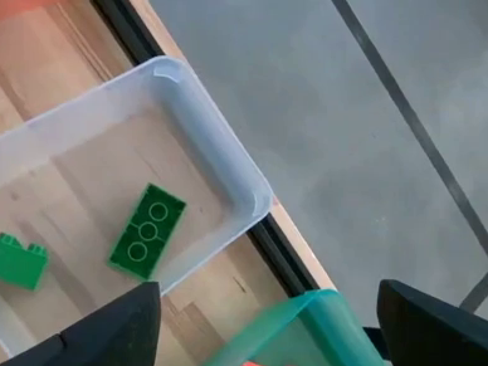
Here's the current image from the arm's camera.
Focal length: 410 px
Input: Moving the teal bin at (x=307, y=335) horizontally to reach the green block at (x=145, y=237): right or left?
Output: left
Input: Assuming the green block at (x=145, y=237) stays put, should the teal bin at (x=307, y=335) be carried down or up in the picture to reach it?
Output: up
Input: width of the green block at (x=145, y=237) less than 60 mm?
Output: Yes
